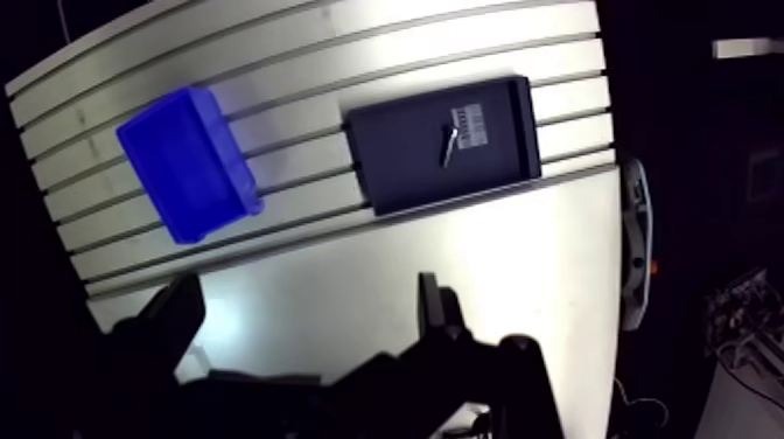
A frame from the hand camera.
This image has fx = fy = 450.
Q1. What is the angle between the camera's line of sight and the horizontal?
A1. 70 degrees

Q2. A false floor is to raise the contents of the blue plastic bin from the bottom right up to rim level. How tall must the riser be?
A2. 7.1 cm

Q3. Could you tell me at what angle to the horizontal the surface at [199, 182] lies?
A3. 3 degrees

